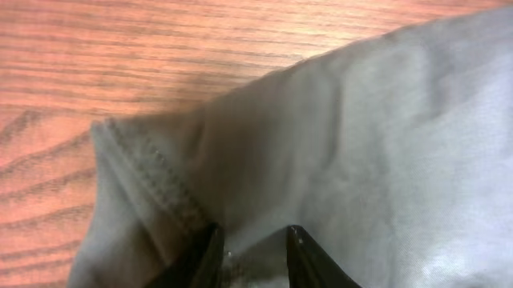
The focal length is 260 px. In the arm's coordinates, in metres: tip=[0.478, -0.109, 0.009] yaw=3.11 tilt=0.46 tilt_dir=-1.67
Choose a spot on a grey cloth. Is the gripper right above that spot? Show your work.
Grey cloth: pixel (355, 148)
Going straight down, the gripper lands at: (254, 226)
Error right in the image ≈ 0.043 m
Error up in the image ≈ 0.033 m
Image right, in the arm's axes = (cos(yaw), sin(yaw)) = (cos(3.11), sin(3.11)) = (-1.000, 0.032)
Image up, in the arm's axes = (-sin(yaw), cos(yaw)) = (-0.032, -1.000)
Move = error right × image right + error up × image up = 0.043 × (-1.000, 0.032) + 0.033 × (-0.032, -1.000) = (-0.044, -0.032) m
New position = tip + move = (0.478, -0.109) + (-0.044, -0.032) = (0.434, -0.141) m
Distance to move = √((-0.044)² + (-0.032)²) = 0.054 m
Lined up (within 0.02 m)? 0.054 ≥ 0.02, so no
